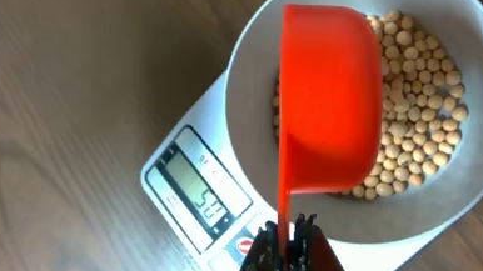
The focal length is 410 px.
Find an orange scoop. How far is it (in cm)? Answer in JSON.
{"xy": [329, 70], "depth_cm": 10.1}
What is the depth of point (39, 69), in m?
0.339
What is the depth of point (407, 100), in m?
0.195
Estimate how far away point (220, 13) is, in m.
0.285
